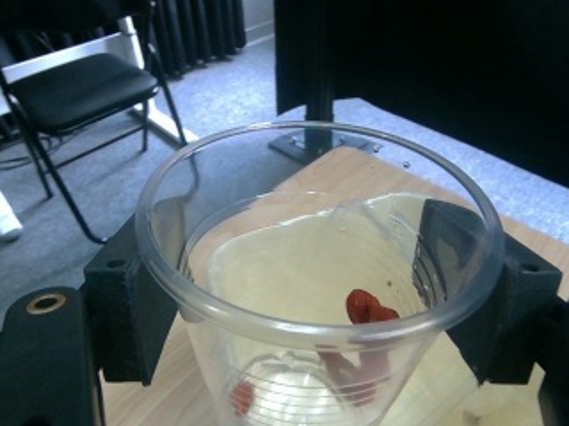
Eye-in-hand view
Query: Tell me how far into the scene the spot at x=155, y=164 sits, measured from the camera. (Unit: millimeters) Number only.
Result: 1536
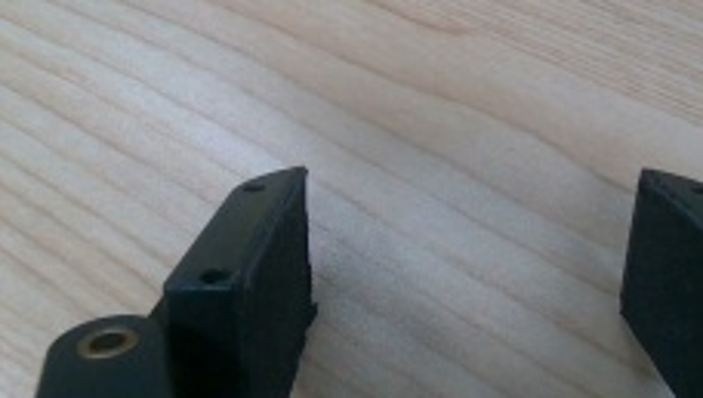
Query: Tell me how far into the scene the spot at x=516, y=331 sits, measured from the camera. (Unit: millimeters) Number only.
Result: 104
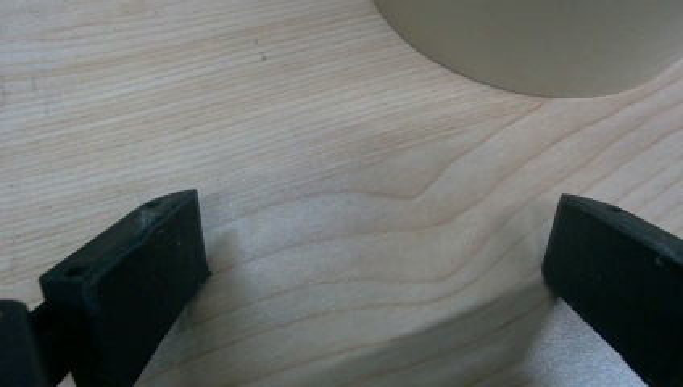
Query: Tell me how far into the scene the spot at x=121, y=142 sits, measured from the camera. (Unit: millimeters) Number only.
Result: 106
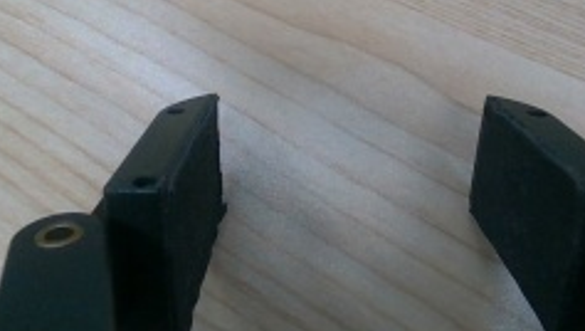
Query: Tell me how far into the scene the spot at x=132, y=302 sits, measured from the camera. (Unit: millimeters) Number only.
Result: 71
